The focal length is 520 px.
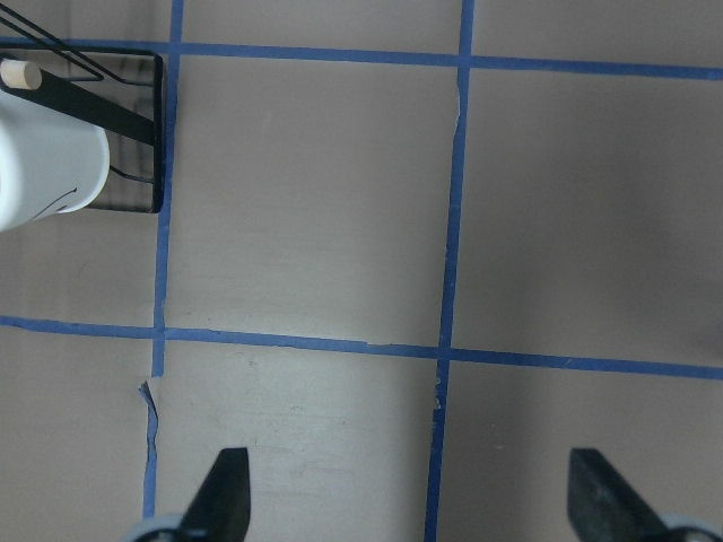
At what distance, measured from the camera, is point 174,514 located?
448 millimetres

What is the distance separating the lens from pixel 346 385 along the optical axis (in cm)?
43.7

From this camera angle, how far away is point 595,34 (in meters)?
0.419

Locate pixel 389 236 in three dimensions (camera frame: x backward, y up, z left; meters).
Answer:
(-0.432, 0.030, -0.020)

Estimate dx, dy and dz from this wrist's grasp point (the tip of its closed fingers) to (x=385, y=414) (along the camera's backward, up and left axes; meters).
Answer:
(-0.276, -0.061, -0.005)

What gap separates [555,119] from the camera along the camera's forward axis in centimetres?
42.2

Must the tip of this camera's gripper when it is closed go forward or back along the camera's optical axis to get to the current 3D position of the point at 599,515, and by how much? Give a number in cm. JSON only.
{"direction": "back", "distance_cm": 3.5}

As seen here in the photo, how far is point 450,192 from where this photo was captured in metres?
0.428

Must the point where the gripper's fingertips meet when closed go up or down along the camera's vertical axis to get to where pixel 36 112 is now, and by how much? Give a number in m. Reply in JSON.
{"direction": "up", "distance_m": 0.151}

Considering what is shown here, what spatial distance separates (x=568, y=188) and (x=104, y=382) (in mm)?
421

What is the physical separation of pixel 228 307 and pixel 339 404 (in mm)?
123

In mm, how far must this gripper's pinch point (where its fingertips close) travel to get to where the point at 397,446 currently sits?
290

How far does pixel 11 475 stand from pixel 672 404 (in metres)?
0.563

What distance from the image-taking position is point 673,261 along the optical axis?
1.382 feet

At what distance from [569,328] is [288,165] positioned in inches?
10.49

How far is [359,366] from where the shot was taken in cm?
43.6

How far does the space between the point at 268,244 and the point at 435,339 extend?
160 millimetres

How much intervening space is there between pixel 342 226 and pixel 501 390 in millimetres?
188

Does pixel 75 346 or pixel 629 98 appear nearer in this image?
pixel 629 98

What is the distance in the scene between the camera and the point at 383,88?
428mm

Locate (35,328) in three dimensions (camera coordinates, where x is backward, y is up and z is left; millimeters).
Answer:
(-450, -47, 283)

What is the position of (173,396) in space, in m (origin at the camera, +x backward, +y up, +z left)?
(-0.445, -0.105, 0.162)

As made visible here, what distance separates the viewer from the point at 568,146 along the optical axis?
422 mm
